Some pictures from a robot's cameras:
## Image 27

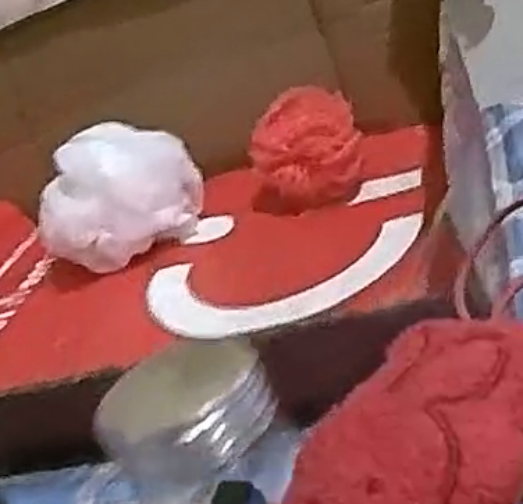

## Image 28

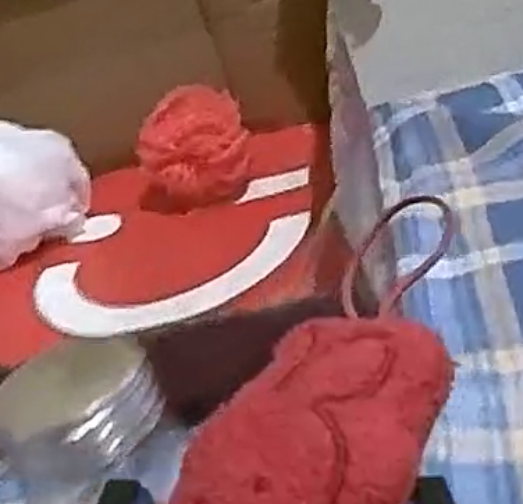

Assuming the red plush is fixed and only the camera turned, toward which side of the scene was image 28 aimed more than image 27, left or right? Right.
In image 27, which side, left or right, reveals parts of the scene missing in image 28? Left.
